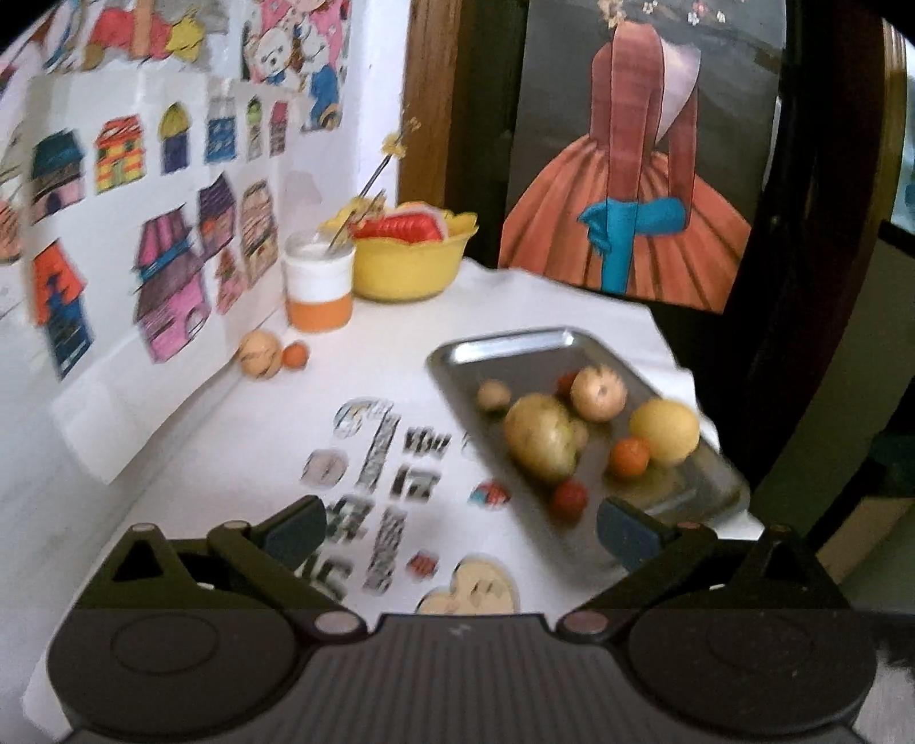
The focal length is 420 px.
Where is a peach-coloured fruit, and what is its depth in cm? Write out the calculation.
Position in the image: (599, 392)
Opposite edges: (577, 373), (618, 415)
Span in pixels = sqrt((618 - 577)^2 + (415 - 373)^2) = 59 px
True span ≈ 5.5 cm
Distance = focal length * true span / span in pixels = 420 * 5.5 / 59 = 39.2 cm
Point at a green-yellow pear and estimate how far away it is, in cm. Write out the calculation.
Position in the image: (540, 439)
Opposite edges: (528, 394), (555, 483)
Span in pixels = sqrt((555 - 528)^2 + (483 - 394)^2) = 93 px
True span ≈ 7.0 cm
Distance = focal length * true span / span in pixels = 420 * 7.0 / 93 = 31.6 cm
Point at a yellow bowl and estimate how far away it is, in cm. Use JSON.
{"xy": [410, 260], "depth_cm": 49.6}
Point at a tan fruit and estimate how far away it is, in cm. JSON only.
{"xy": [260, 353], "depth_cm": 37.6}
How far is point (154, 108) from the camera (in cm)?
18.0
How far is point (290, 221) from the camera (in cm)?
44.4
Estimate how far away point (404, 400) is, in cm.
39.6
